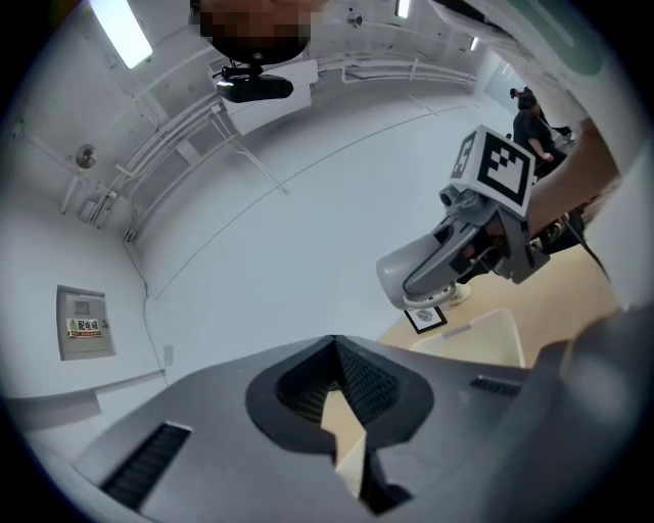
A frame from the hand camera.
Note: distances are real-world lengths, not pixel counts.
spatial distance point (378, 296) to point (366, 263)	9.6 inches
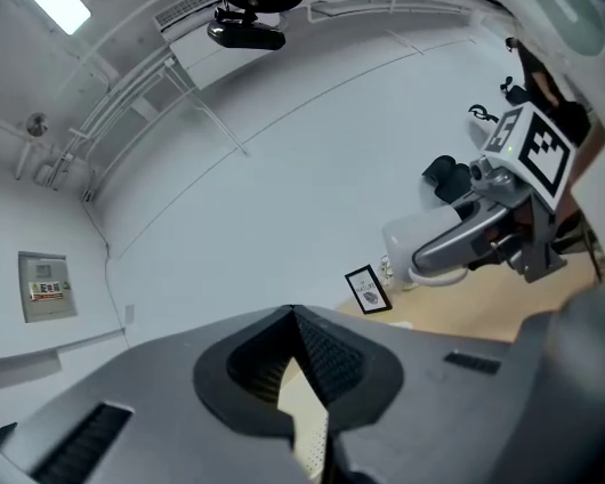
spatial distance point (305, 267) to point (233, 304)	22.3 inches
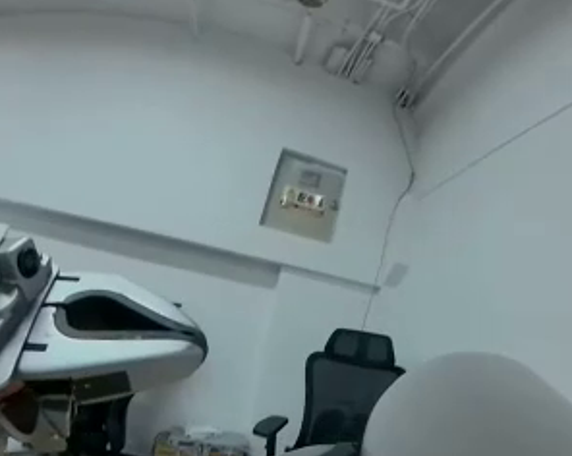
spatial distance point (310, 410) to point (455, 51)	90.8 inches
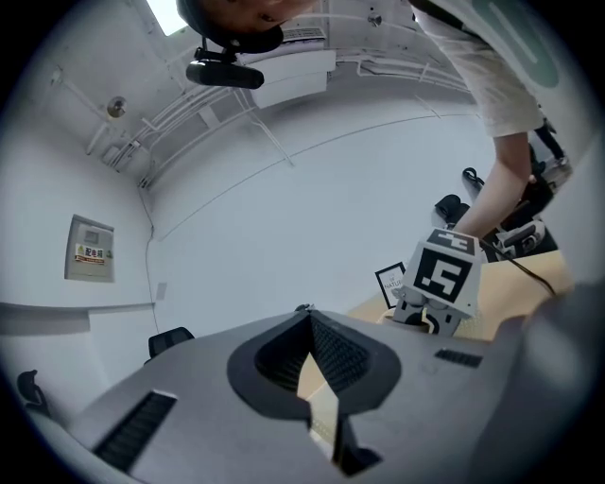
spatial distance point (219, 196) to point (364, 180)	51.7 inches
